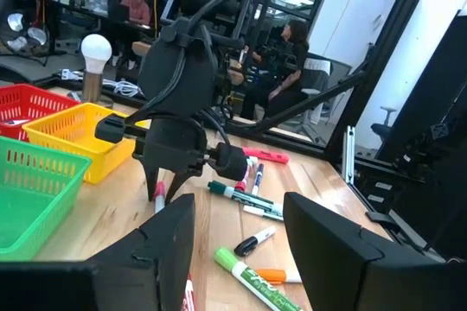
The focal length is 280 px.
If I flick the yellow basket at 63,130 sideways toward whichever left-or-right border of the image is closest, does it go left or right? left
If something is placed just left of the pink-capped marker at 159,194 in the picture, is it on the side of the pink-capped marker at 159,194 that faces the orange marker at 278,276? no
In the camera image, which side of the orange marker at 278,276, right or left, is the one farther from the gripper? right
